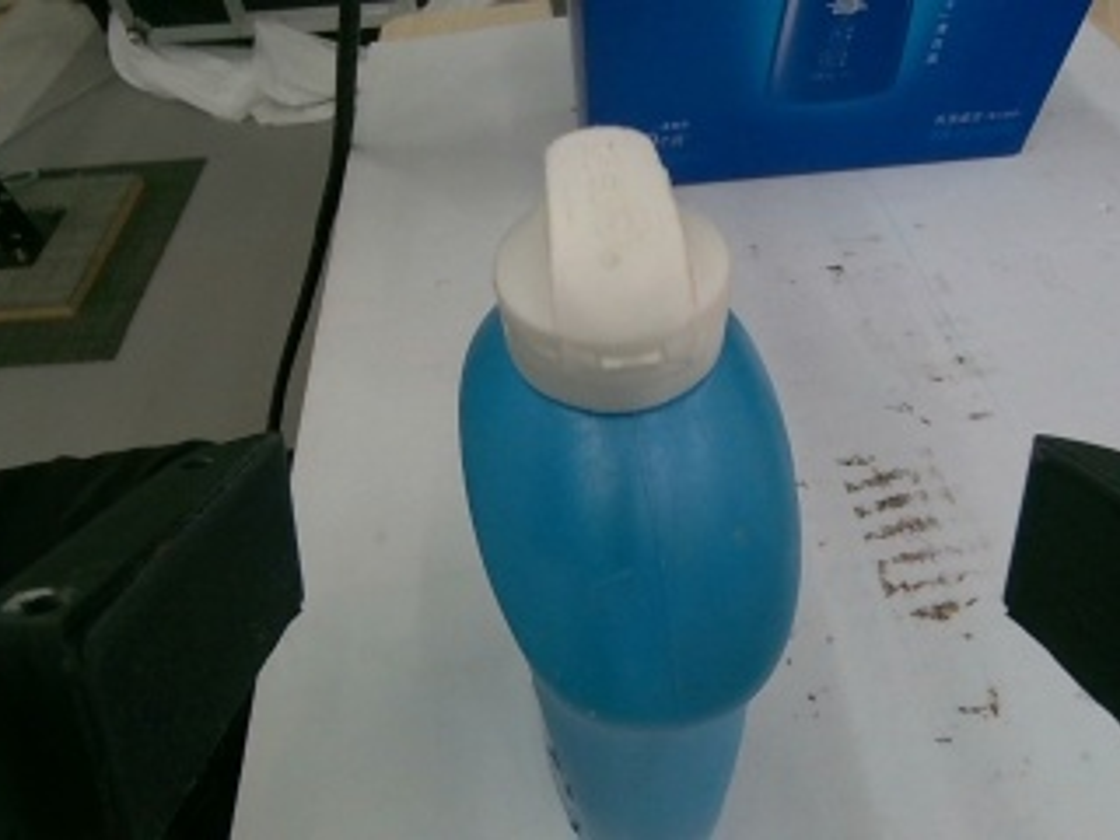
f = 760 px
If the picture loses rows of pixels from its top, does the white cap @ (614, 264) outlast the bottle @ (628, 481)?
no
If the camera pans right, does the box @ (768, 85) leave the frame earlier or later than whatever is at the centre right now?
later
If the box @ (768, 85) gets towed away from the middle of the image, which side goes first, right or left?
right
